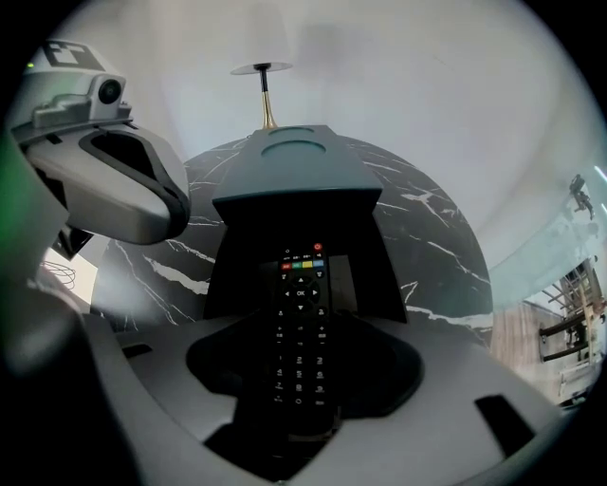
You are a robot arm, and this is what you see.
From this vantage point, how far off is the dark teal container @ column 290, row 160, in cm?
That's 13.8 centimetres.
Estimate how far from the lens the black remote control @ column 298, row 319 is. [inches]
Around 3.6 inches.
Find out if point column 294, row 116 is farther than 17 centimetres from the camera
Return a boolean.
true
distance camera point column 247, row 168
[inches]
5.2 inches from the camera.
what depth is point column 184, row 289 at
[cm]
I'd estimate 12.6 centimetres.
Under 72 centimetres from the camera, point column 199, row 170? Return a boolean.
true
